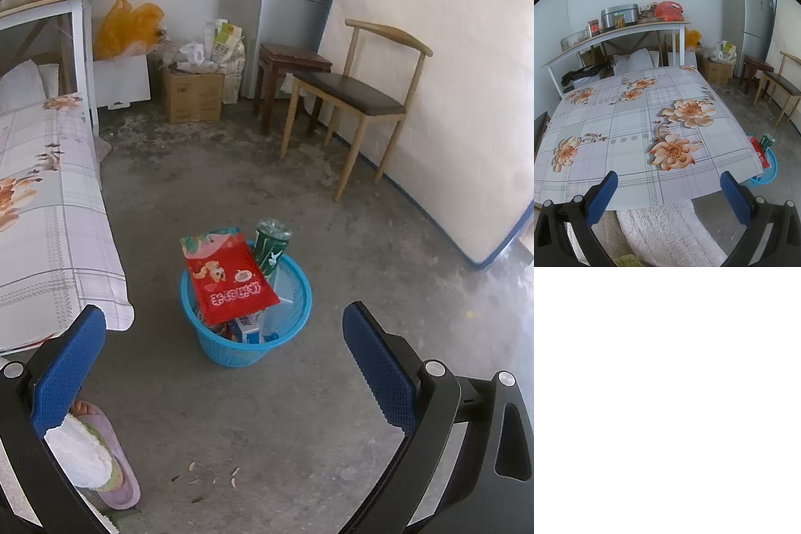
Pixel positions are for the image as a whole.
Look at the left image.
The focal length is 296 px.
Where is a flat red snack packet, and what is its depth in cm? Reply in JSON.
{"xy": [232, 279], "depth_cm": 55.2}
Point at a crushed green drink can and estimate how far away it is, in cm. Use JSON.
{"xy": [271, 245], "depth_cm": 57.0}
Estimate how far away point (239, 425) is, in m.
0.545
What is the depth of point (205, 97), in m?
1.446
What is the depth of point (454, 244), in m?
1.010
